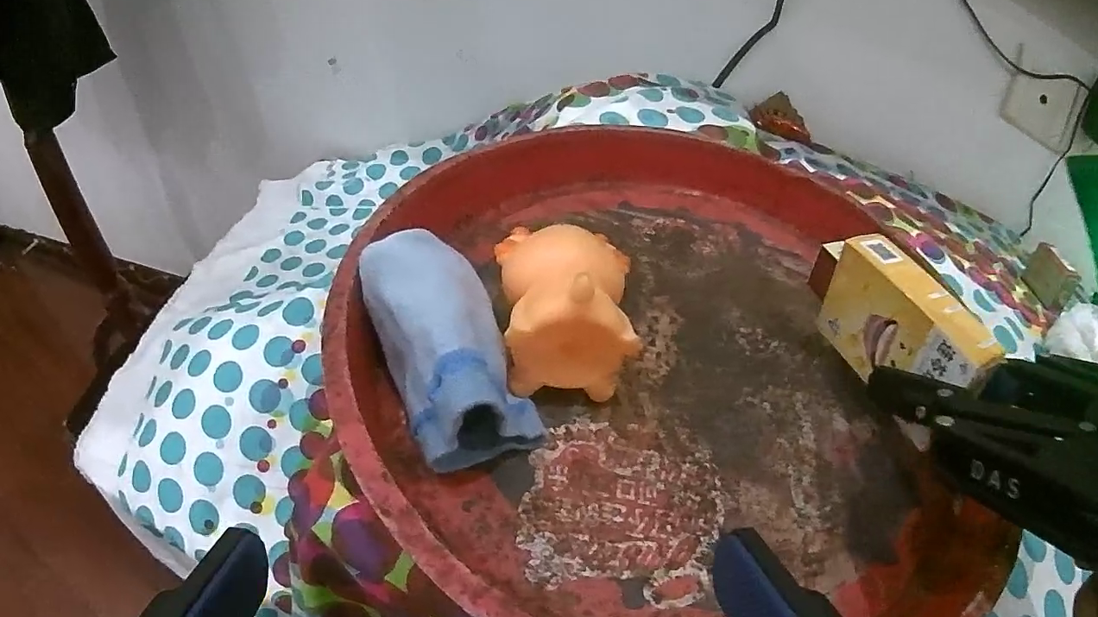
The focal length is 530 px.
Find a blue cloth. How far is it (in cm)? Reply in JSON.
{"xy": [427, 302], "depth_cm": 17.9}
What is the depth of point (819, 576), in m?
0.159
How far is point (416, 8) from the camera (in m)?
0.473
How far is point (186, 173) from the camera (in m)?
0.808
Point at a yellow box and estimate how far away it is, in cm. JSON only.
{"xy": [887, 313], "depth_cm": 17.7}
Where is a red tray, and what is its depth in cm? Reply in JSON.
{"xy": [576, 547], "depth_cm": 17.2}
